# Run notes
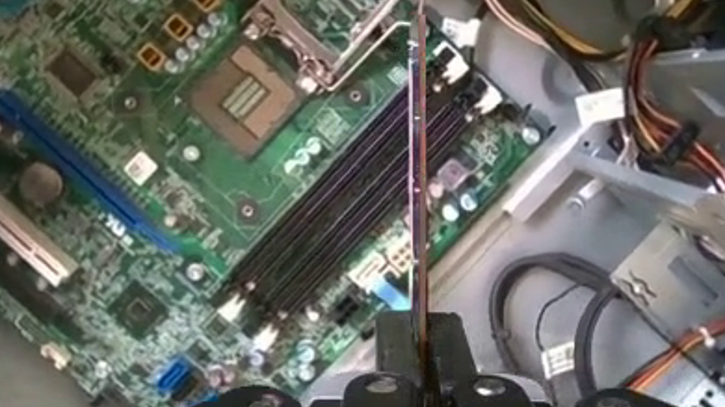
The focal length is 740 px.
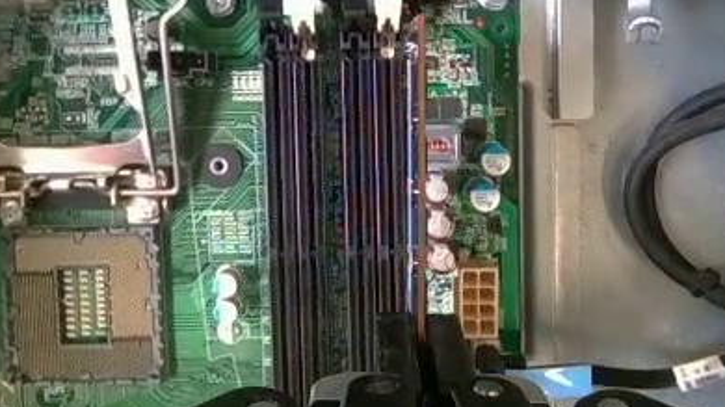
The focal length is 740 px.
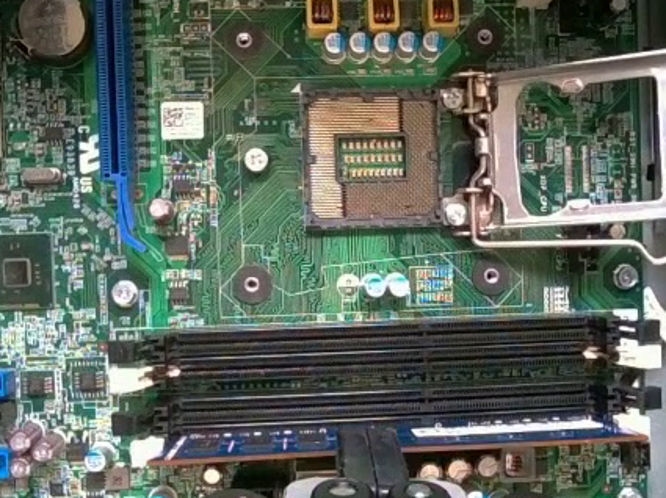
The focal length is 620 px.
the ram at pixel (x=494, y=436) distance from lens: 18 cm.
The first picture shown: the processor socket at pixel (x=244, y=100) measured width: 4 cm.
